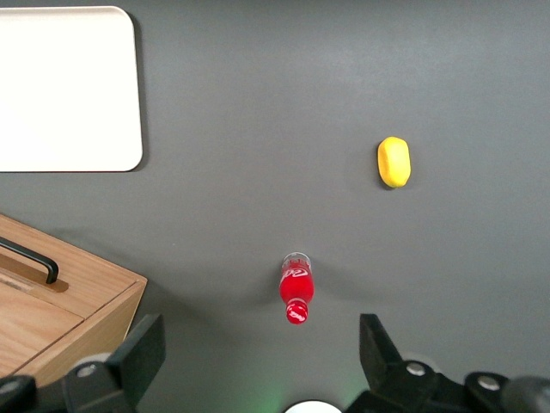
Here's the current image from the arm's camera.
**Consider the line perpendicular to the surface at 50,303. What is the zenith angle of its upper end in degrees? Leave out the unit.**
86

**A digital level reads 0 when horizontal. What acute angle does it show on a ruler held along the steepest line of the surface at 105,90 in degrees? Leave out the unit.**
0

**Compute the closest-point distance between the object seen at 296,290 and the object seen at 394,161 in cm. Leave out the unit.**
18

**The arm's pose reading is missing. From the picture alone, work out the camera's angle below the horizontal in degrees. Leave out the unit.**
81

